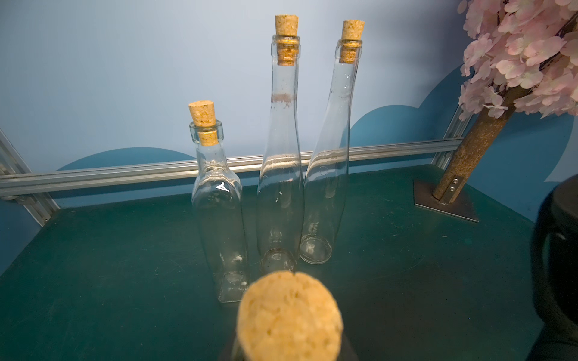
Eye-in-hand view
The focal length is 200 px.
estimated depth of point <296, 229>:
11.4 inches
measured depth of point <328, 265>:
15.0 inches
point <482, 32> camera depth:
15.7 inches
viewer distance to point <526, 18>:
13.0 inches
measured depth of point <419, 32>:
20.0 inches
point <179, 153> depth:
19.7 inches
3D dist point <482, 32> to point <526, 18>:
2.9 inches
